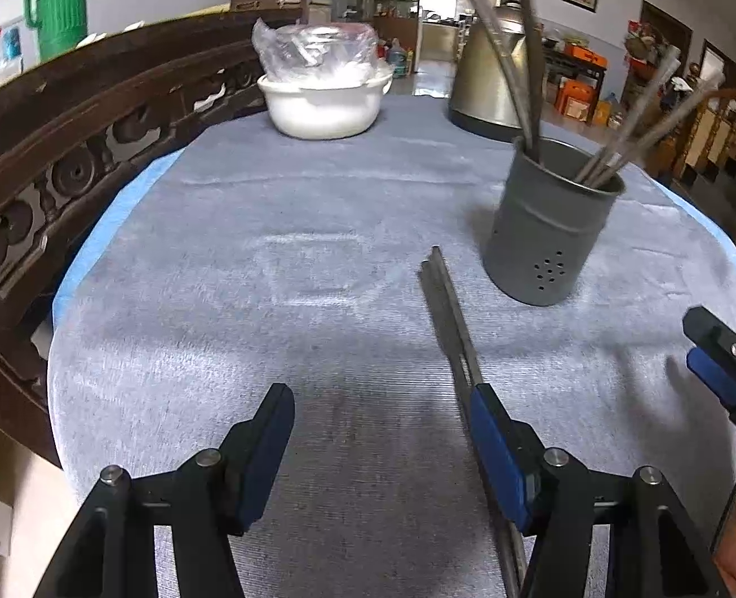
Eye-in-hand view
Give me the depth of the grey cloth located at [278, 264].
251 millimeters
Length of the straight line joining the holder located at [551, 230] and the grey cloth located at [278, 264]?
190 millimeters
Straight-line distance, the spot at pixel [513, 130] to the spot at pixel [338, 10]?
2456 millimeters
I want to know how far the holder located at [551, 230] is from the camera.
186 millimeters
How far into the scene is the spot at pixel [338, 10], counting from the camera?
1923 millimeters
closest to cam between the spot at pixel [119, 373] and the spot at pixel [461, 29]?
The spot at pixel [119, 373]
